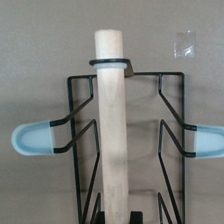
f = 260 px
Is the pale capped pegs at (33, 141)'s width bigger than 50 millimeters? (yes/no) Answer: no
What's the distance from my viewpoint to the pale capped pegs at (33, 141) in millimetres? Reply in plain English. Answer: It's 145 millimeters away.
